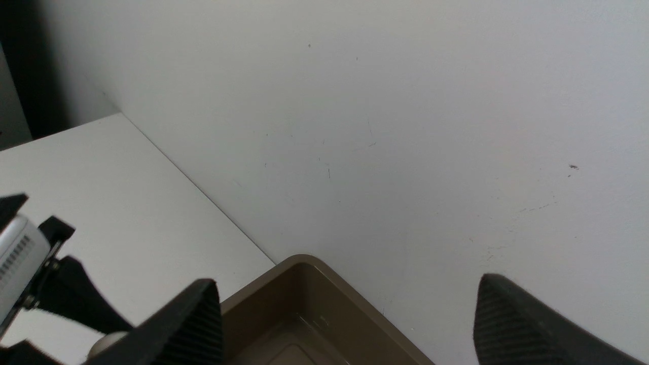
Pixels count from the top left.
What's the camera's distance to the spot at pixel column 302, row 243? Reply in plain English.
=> The camera depth at the spot at pixel column 302, row 243 is 63.8 centimeters.
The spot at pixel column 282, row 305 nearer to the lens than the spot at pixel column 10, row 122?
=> Yes.
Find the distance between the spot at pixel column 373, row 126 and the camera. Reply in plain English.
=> Looking through the camera, the spot at pixel column 373, row 126 is about 45.6 centimeters away.
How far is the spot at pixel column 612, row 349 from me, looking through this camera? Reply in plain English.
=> The camera sees the spot at pixel column 612, row 349 at a depth of 8.2 centimeters.
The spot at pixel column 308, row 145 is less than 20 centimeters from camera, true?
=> No.
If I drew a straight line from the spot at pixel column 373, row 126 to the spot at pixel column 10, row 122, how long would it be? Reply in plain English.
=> The actual distance between the spot at pixel column 373, row 126 and the spot at pixel column 10, row 122 is close to 87.1 centimeters.
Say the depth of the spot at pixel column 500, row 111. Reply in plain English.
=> Along the camera's viewing axis, the spot at pixel column 500, row 111 is 35.9 centimeters out.
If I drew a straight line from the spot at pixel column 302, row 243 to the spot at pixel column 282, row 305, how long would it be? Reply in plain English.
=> Straight-line distance, the spot at pixel column 302, row 243 to the spot at pixel column 282, row 305: 8.9 centimeters.
